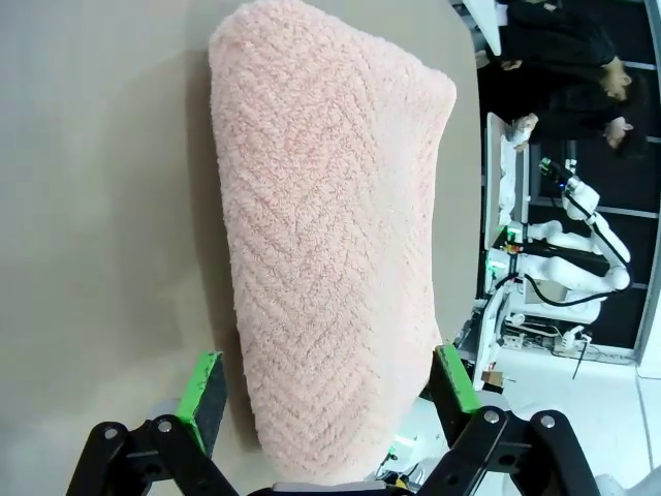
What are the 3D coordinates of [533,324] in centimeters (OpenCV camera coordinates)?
(236.6, 82.7, 385.2)

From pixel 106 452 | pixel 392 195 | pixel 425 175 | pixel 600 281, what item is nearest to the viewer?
pixel 106 452

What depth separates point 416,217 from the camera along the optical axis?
0.226 meters

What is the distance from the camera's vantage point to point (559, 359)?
3.704 metres

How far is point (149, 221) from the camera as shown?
0.141m

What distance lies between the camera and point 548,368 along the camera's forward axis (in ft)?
11.881

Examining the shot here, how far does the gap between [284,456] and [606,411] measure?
4.068 metres

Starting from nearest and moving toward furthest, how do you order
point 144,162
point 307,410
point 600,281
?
point 144,162 → point 307,410 → point 600,281

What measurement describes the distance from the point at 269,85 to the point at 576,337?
287.4cm

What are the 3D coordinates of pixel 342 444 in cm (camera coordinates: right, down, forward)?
(0.7, 9.8, 17.6)

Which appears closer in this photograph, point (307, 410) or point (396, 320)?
point (307, 410)

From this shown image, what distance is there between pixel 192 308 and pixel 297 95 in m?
0.104

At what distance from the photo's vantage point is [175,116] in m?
0.144

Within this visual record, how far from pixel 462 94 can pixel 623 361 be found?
447.5 cm

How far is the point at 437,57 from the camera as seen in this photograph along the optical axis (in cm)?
43.7

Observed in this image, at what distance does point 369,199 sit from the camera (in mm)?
167

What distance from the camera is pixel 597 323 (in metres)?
3.611

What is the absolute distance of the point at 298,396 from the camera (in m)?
0.162

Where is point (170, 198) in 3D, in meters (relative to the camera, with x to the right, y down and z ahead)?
(-0.067, -0.023, 0.148)

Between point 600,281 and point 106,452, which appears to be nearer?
point 106,452

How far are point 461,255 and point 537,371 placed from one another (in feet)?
12.847

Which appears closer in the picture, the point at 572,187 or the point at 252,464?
the point at 252,464
